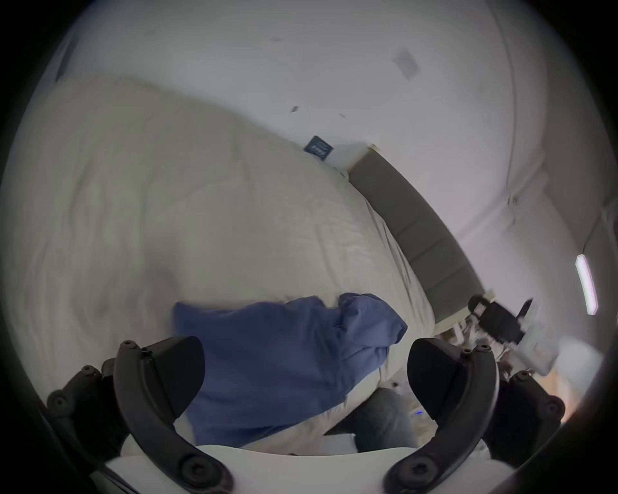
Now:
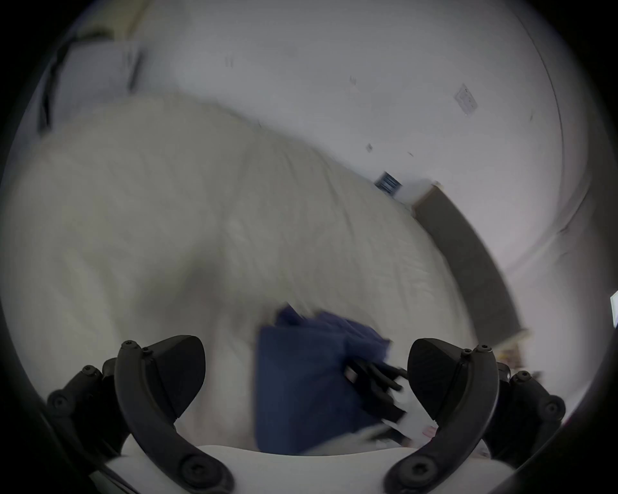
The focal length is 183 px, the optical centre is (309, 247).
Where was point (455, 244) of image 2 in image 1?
[395, 206]
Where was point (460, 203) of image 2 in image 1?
[400, 169]
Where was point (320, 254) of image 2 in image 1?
[195, 211]
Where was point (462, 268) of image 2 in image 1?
[405, 230]
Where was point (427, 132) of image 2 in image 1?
[363, 94]
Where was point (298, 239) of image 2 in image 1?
[166, 195]
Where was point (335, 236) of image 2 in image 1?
[225, 190]
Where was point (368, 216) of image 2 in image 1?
[284, 173]
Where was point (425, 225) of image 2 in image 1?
[361, 190]
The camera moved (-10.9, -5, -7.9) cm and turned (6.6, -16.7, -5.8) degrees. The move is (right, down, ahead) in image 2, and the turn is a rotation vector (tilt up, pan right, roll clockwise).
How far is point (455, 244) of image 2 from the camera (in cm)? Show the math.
Same point in image 1: (395, 206)
Lens distortion: too large to triangulate
Depth by eye: about 85.2 cm
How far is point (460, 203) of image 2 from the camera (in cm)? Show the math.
Same point in image 1: (400, 169)
Lens distortion: too large to triangulate
Depth by eye: about 131.4 cm
